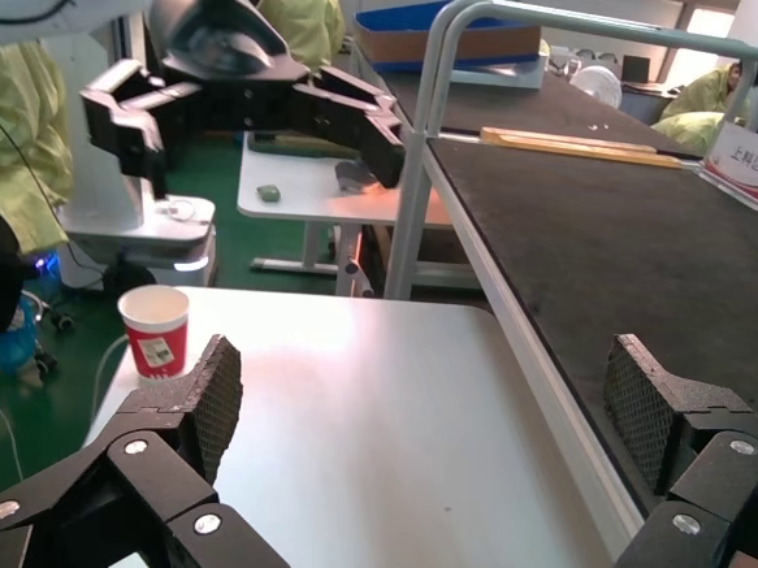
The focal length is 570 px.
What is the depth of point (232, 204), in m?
2.935
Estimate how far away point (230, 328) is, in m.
0.857
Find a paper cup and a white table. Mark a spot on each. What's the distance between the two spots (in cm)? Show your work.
Paper cup: pixel (155, 332), depth ~ 66.0 cm
White table: pixel (373, 430), depth ~ 72.1 cm
Gap in the image plane ~ 28.3 cm
Depth gap = 72.1 - 66.0 = 6.1 cm
Distance = sqrt(gap in the image plane**2 + depth gap**2) = sqrt(28.3**2 + 6.1**2) = 28.9 cm
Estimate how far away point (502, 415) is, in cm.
78.3
